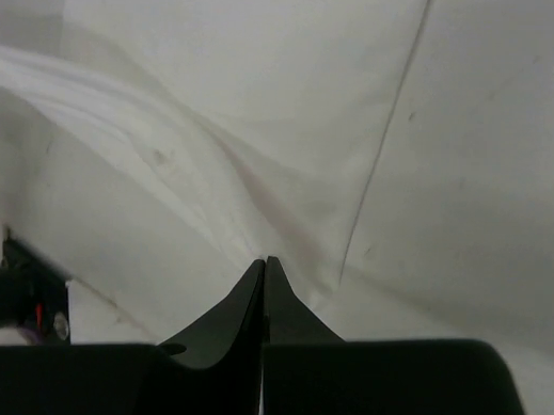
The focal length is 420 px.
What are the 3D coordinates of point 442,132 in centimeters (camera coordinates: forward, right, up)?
(15.8, 6.3, 2.8)

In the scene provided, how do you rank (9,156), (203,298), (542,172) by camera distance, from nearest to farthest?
(542,172) < (203,298) < (9,156)

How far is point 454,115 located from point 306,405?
0.486 ft

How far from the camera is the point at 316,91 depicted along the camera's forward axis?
19.5 cm

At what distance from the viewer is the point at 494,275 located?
0.150 meters

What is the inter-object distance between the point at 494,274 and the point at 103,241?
30.7 cm

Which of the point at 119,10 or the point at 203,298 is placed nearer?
the point at 203,298

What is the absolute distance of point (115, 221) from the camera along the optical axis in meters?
0.339

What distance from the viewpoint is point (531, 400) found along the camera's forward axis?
0.145 meters

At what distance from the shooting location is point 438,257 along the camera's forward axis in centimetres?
16.4

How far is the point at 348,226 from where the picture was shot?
0.191m

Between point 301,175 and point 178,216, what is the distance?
107 mm

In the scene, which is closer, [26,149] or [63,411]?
[63,411]

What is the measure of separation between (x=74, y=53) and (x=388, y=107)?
0.305m

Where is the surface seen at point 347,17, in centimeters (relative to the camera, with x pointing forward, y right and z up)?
(18.1, 3.0, 8.2)

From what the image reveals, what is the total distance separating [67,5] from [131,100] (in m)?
0.143

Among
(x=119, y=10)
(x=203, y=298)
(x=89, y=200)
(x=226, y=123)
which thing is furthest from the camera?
(x=89, y=200)

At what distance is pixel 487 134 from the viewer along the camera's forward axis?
0.148m

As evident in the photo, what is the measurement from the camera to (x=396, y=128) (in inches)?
6.72

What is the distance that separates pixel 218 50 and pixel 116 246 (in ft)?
0.612

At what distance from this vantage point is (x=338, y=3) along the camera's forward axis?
0.183 meters

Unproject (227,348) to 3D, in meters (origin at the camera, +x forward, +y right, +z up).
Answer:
(0.073, -0.009, -0.025)

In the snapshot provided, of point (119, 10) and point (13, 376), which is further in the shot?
point (119, 10)
